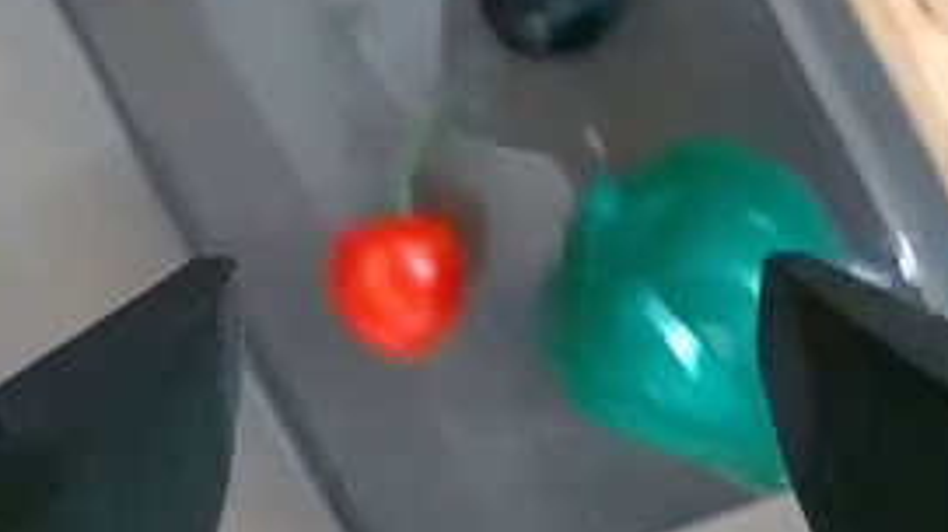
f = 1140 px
To shift the view from the tomato at pixel x=397, y=257 toward the glossy green toy pepper at pixel x=683, y=229, should the camera pan left or right?
Answer: Right
To put the tomato at pixel x=397, y=257 on the opposite side of the glossy green toy pepper at pixel x=683, y=229 in the camera's view, should it be moved left or right?
Answer: Right
